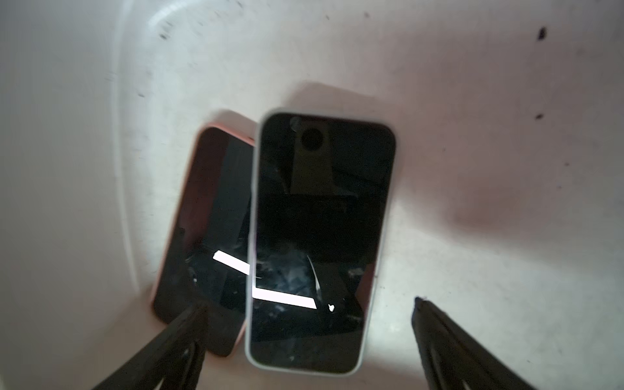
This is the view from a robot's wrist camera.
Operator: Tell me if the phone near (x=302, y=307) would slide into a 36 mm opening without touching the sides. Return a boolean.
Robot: False
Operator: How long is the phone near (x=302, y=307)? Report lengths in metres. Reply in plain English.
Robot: End to end, the phone near (x=302, y=307) spans about 0.156 m.
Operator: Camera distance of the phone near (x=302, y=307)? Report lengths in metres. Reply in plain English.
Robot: The phone near (x=302, y=307) has a depth from the camera of 0.141 m.
